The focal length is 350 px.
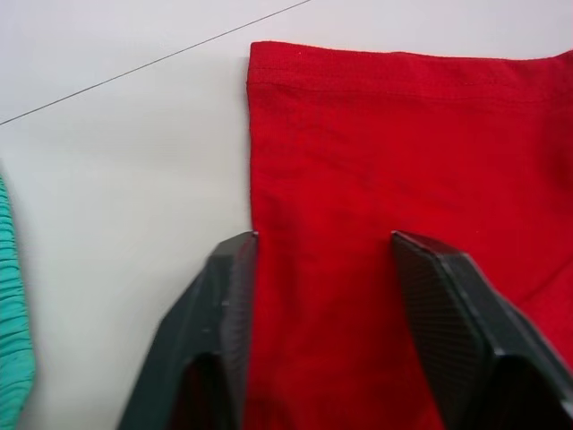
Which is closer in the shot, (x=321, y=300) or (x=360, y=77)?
(x=321, y=300)

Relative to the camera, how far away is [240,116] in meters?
0.125

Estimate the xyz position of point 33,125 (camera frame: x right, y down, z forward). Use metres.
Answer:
(-0.091, -0.032, 0.125)

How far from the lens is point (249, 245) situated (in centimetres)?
8.4

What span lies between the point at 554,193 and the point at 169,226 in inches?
4.70

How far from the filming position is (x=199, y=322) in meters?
0.061

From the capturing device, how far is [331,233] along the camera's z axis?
0.097 m

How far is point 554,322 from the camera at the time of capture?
0.091 metres

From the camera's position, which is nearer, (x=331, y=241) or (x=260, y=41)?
(x=331, y=241)

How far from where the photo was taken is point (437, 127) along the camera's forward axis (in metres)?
0.121

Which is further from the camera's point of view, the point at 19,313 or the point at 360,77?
the point at 360,77

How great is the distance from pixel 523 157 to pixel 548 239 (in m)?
0.028

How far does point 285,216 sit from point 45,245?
0.231ft

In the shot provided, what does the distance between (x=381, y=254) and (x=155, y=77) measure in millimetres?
107

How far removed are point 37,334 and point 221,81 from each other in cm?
10.0

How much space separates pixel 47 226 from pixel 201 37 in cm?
9.4

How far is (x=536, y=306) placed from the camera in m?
0.092

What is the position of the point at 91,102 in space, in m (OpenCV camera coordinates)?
(-0.074, -0.042, 0.132)

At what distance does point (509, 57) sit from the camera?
0.135 meters

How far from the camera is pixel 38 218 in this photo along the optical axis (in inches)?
4.16

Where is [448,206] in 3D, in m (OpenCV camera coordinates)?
(0.048, -0.002, 0.104)
